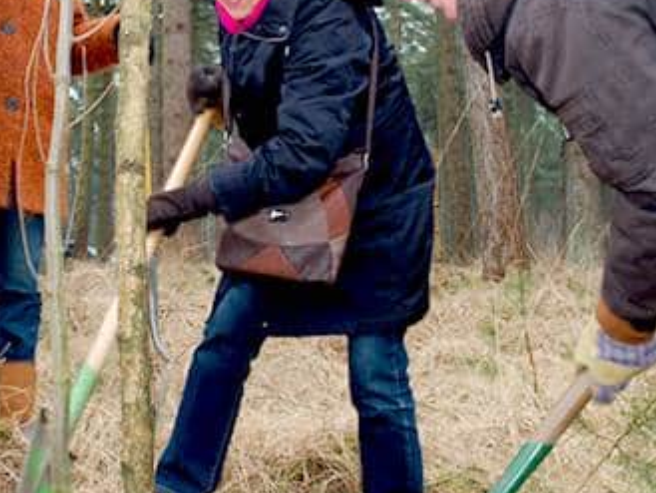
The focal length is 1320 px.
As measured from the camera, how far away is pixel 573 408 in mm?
2588

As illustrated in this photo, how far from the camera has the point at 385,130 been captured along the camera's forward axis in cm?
337

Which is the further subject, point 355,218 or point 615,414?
point 615,414

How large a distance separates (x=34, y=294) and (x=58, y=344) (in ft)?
5.88

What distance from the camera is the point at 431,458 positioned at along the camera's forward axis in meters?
4.54

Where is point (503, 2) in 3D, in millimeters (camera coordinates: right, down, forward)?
(282, -394, 2145)

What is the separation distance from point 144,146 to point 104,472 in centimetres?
207

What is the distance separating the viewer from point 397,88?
3423 millimetres

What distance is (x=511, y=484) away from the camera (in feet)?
8.46

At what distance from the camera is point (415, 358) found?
6447mm

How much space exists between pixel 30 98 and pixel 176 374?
208cm

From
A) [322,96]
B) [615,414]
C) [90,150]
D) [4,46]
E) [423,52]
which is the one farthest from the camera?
[423,52]

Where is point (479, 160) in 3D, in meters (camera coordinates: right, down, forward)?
(1.08, -0.62, 9.61)

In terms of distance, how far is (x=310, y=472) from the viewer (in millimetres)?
4237

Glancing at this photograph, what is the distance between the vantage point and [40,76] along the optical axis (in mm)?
4147

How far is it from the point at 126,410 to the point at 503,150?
647cm

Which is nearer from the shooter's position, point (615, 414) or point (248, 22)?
point (248, 22)

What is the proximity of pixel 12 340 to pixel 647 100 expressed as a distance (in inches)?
97.8

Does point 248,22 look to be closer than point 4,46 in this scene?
Yes

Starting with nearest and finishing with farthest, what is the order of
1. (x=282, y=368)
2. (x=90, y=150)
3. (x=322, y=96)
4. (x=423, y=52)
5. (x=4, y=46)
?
(x=322, y=96), (x=4, y=46), (x=282, y=368), (x=90, y=150), (x=423, y=52)

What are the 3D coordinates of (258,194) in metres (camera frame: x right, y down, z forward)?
(-0.17, -0.13, 3.23)

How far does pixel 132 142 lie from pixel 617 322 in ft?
3.03

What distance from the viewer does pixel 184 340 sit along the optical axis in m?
6.18
